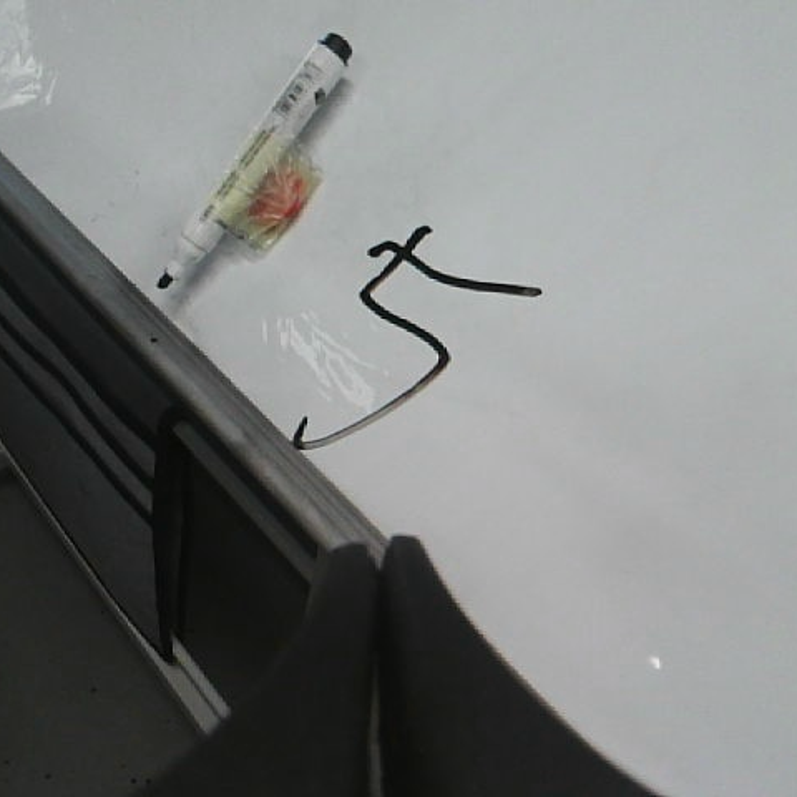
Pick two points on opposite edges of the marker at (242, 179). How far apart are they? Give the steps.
True size ~ 13.3 cm
Edge pixels: (166, 286), (343, 39)
Apparent size = sqrt((343 - 166)**2 + (286 - 39)**2) = 304 px
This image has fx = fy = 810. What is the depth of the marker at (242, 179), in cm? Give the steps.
Depth = focal length * true size / apparent size = 810 * 13.3 / 304 = 35.4 cm
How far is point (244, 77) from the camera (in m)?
0.39
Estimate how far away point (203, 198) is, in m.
0.38
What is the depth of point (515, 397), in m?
0.29
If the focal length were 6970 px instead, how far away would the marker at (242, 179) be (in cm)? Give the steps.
Depth = focal length * true size / apparent size = 6970 * 13.3 / 304 = 304.9 cm
